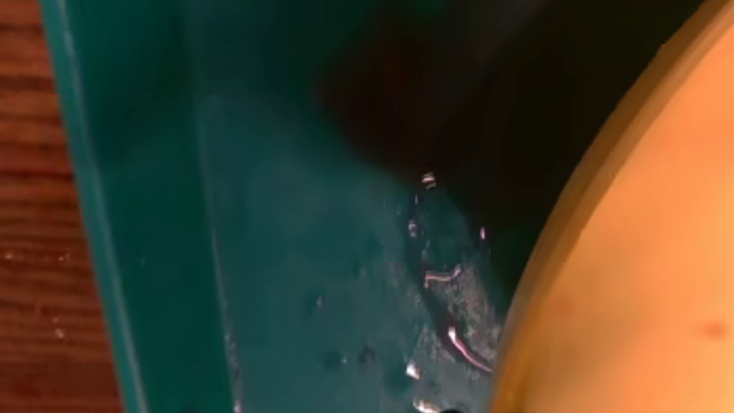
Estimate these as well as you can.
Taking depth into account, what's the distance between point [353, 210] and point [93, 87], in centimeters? About 4.7 cm apart.
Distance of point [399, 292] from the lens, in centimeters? About 13.2 cm.
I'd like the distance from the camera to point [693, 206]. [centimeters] Close to 8.8 cm.
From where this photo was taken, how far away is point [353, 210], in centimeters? 12.7 cm from the camera.
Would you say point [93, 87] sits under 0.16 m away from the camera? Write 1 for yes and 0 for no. 1
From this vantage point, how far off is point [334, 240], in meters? Maybe 0.130 m.
